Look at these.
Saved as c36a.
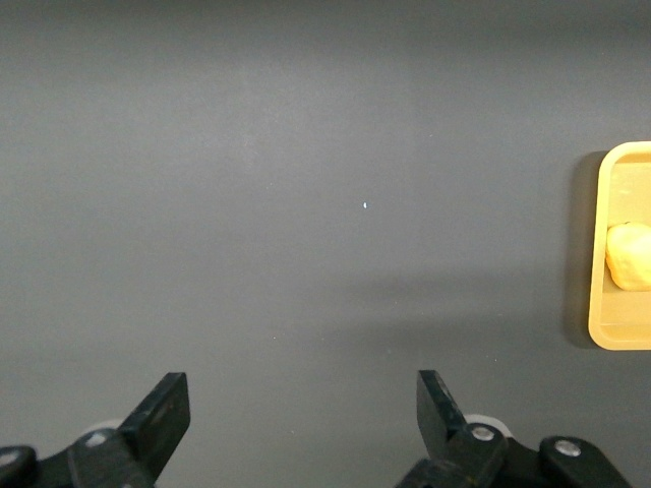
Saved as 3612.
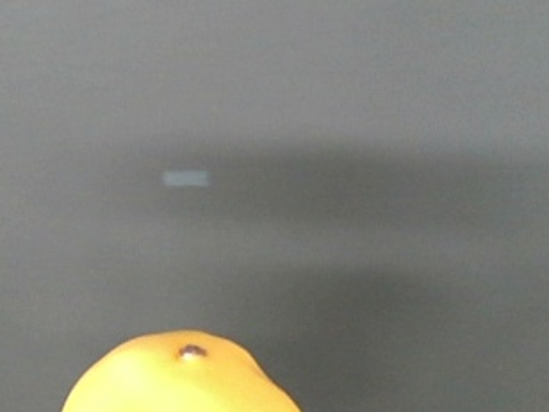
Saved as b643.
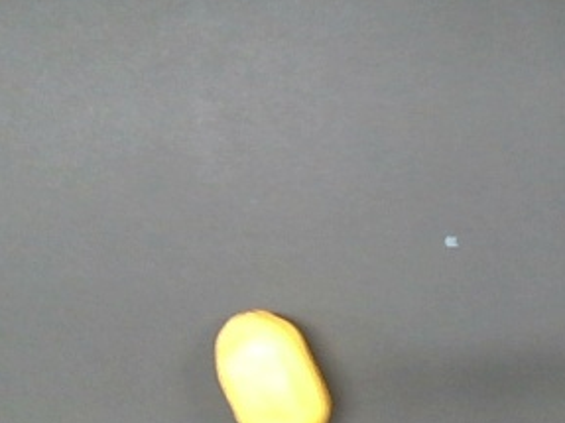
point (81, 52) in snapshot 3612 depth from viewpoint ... 10.6 inches
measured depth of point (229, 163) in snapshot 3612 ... 11.3 inches
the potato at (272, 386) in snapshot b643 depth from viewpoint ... 17.3 inches
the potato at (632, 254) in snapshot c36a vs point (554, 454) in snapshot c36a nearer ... point (554, 454) in snapshot c36a
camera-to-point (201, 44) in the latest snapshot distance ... 19.4 inches
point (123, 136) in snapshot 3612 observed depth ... 11.0 inches
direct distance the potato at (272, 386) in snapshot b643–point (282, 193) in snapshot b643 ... 4.8 inches
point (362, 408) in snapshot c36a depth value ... 22.1 inches
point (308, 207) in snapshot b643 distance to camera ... 19.1 inches
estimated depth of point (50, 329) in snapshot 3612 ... 11.6 inches
